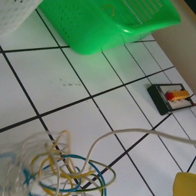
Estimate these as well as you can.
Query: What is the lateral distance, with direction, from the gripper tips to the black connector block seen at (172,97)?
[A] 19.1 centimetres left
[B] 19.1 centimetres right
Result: [B] 19.1 centimetres right
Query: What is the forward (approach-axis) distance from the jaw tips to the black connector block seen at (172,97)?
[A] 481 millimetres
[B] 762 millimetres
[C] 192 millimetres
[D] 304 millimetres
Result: [D] 304 millimetres
